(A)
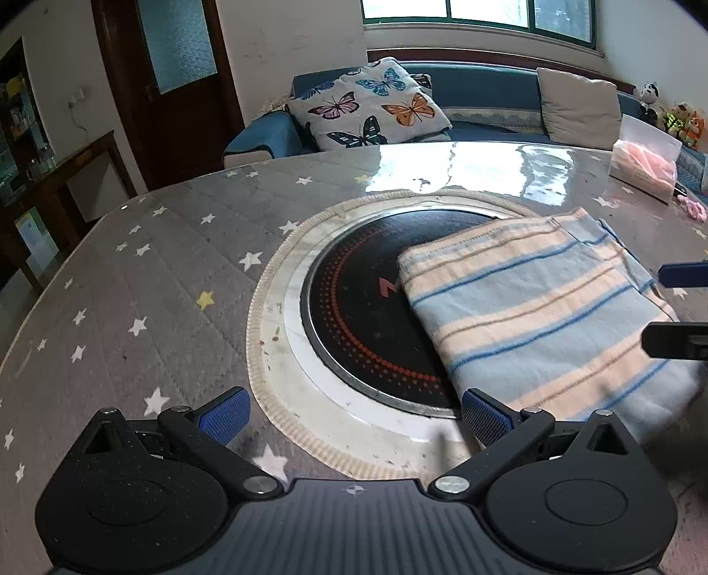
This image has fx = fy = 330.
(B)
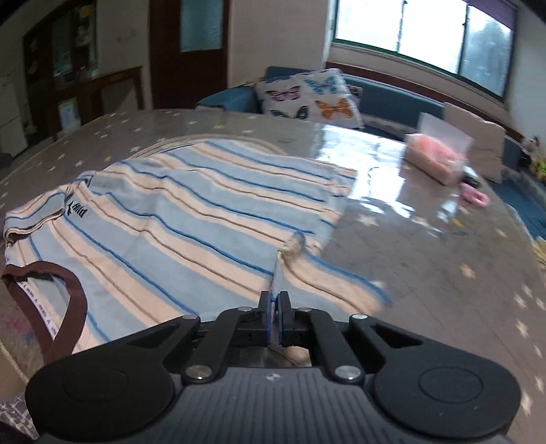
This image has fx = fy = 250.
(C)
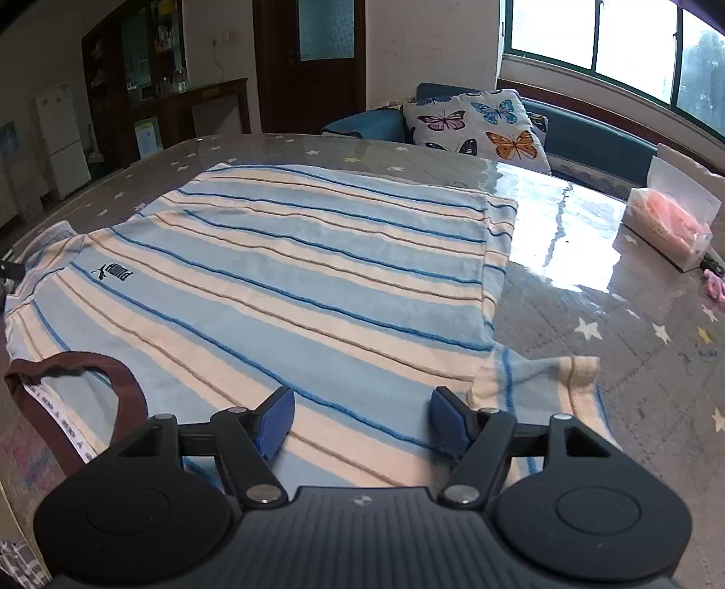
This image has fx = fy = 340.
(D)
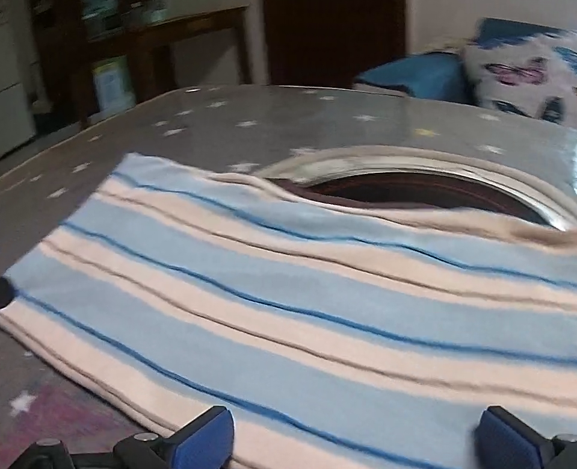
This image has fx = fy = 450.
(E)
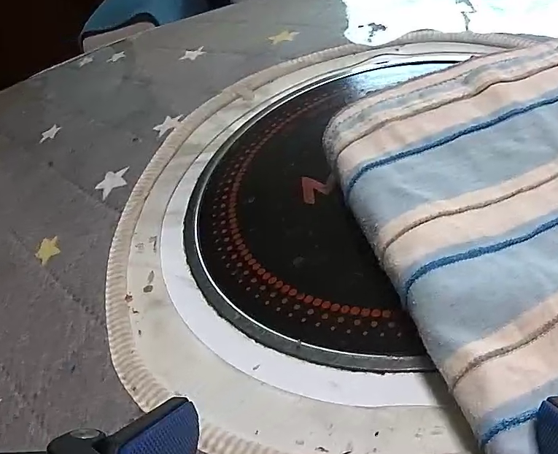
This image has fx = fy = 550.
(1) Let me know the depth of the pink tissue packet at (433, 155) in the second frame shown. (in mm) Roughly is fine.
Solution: 400 millimeters
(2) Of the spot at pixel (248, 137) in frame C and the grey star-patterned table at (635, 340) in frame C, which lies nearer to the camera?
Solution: The grey star-patterned table at (635, 340) in frame C
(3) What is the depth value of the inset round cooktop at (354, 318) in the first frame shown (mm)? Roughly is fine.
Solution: 243 millimeters
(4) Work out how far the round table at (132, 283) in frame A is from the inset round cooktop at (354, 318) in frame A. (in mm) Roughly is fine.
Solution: 266 millimeters
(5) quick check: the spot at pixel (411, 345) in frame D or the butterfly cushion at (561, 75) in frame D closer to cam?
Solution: The spot at pixel (411, 345) in frame D
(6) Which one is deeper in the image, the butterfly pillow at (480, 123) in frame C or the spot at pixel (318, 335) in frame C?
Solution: The butterfly pillow at (480, 123) in frame C
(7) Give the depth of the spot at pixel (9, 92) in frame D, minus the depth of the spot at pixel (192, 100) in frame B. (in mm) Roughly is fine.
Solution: 1270 millimeters
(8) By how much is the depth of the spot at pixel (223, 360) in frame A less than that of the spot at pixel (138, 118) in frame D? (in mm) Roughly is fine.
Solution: 440 millimeters
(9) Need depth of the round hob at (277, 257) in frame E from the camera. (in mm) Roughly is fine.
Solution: 247 millimeters
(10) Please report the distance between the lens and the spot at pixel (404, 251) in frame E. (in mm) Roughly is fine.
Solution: 201 millimeters
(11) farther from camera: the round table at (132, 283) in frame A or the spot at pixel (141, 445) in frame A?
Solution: The round table at (132, 283) in frame A
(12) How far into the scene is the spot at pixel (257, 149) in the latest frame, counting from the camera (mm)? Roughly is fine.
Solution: 318 millimeters
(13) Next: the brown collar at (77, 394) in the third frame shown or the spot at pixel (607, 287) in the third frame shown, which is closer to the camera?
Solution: The brown collar at (77, 394) in the third frame shown
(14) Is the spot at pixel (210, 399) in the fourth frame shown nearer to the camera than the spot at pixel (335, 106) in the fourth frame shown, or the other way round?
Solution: The spot at pixel (210, 399) in the fourth frame shown
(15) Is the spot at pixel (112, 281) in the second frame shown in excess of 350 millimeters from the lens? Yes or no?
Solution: No
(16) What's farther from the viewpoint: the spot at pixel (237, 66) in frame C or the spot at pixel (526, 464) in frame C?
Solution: The spot at pixel (237, 66) in frame C
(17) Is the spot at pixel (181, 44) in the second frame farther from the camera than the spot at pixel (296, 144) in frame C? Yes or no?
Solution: Yes
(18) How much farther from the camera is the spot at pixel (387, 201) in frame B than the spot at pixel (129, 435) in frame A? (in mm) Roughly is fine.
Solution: 263 millimeters
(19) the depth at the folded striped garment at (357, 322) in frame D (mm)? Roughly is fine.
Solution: 215 millimeters
